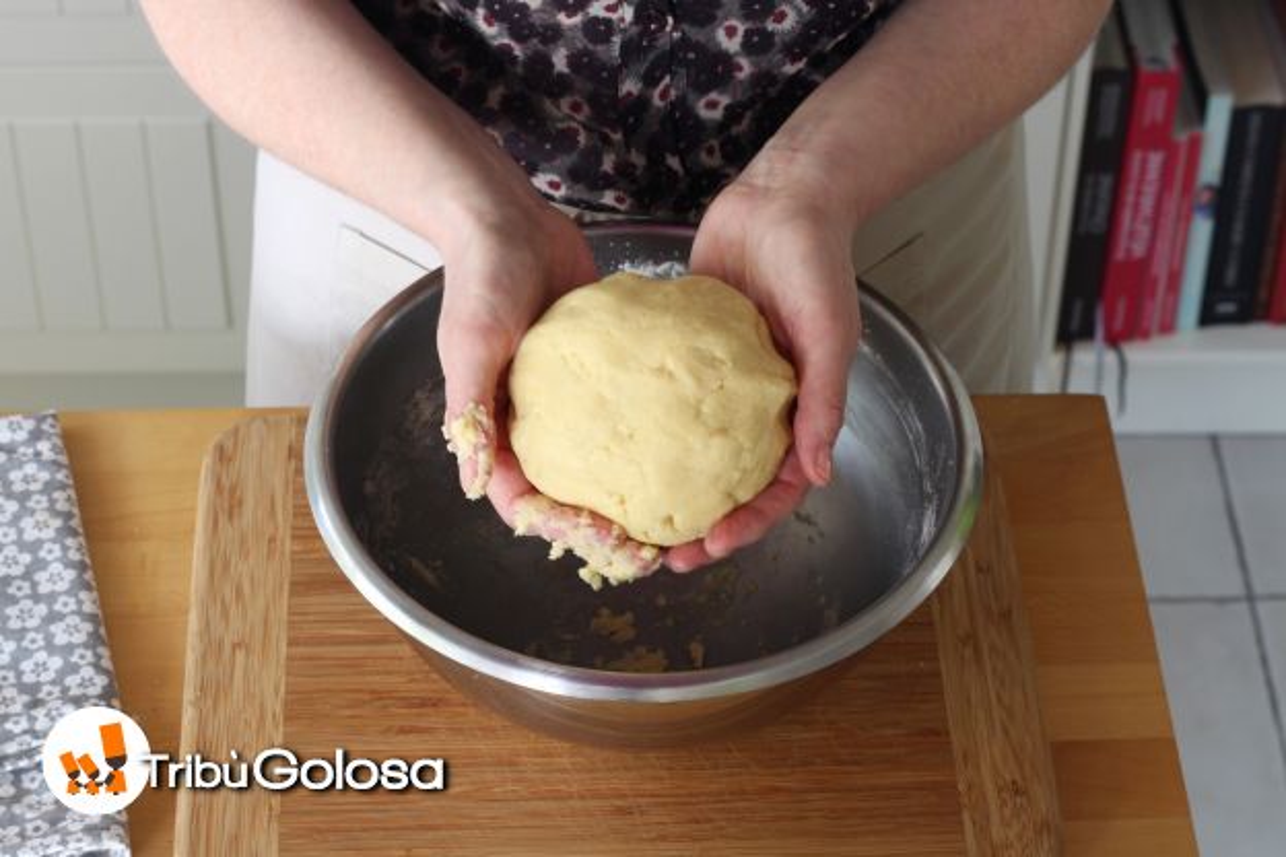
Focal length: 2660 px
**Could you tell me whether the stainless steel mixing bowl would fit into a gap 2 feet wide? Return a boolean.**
true

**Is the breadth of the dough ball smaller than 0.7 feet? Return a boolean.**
true

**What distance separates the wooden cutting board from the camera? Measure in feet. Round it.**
roughly 4 feet

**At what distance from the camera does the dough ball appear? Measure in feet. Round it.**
roughly 4 feet

